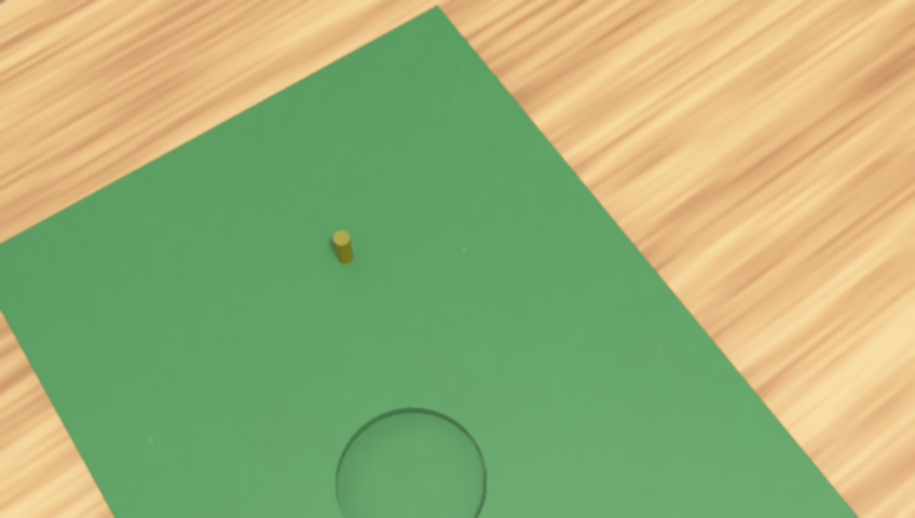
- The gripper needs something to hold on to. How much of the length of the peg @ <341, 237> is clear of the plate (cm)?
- 1.3 centimeters.
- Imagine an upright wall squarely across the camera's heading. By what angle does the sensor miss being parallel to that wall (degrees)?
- 65°.
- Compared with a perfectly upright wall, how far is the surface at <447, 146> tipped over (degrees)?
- 90°.
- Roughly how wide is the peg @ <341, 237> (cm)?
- 0.5 centimeters.
